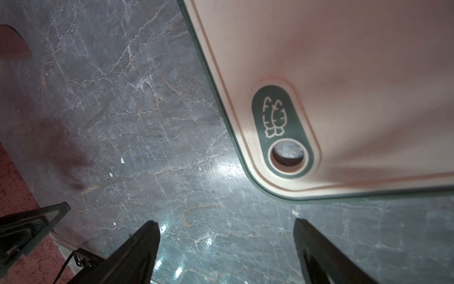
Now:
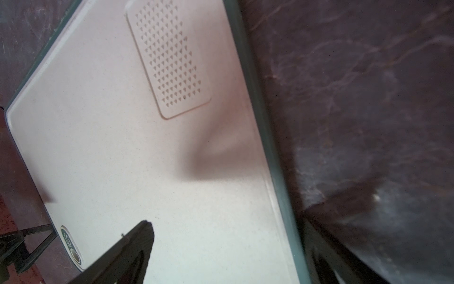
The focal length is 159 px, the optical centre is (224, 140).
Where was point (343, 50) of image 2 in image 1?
out of view
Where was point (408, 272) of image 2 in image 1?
out of view
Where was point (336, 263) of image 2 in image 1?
on the gripper
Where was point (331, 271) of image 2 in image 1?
on the gripper
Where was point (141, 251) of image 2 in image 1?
on the gripper
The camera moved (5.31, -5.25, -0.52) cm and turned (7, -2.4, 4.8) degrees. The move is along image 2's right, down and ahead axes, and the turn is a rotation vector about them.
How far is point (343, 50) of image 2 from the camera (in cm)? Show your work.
Same point in image 1: out of view, so can't triangulate
Depth by eye ~ 6.6 cm
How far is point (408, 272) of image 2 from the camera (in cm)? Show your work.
Same point in image 1: out of view, so can't triangulate
Depth by eye ~ 7.8 cm
